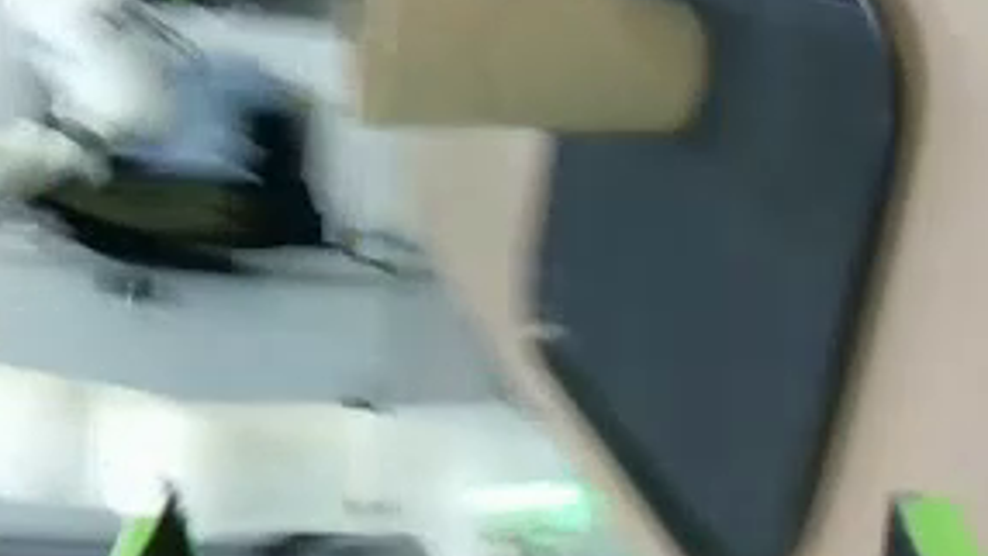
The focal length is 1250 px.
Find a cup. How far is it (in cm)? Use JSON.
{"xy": [464, 43], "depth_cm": 53.7}
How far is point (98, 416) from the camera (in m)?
0.96
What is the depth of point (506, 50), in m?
0.55
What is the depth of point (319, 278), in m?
4.32
